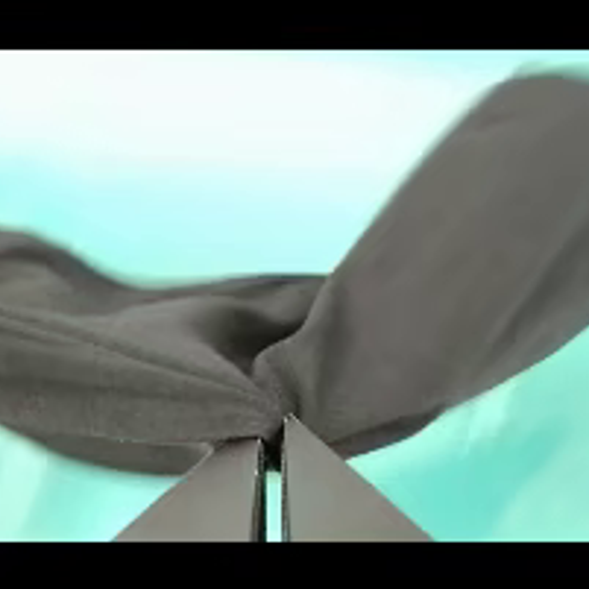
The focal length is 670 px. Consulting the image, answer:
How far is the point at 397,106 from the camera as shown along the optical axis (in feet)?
2.028

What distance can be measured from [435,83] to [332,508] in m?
0.562

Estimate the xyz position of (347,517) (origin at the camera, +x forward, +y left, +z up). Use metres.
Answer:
(0.111, -0.009, -0.037)

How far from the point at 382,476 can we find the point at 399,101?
1.096 ft

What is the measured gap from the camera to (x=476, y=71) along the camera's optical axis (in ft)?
2.013

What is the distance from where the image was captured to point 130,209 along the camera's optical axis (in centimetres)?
62.4

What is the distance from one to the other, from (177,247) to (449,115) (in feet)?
0.859

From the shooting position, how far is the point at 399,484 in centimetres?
47.3

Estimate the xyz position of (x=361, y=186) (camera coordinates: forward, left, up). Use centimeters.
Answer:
(59.2, -5.7, 9.3)

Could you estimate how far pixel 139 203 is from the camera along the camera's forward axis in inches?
24.66

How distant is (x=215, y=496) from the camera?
0.380ft

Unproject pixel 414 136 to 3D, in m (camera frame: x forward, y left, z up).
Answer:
(0.602, -0.103, 0.137)

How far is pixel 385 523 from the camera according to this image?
0.111 meters

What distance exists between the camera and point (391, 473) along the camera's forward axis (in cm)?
47.6

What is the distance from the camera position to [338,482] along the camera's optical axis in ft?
0.414
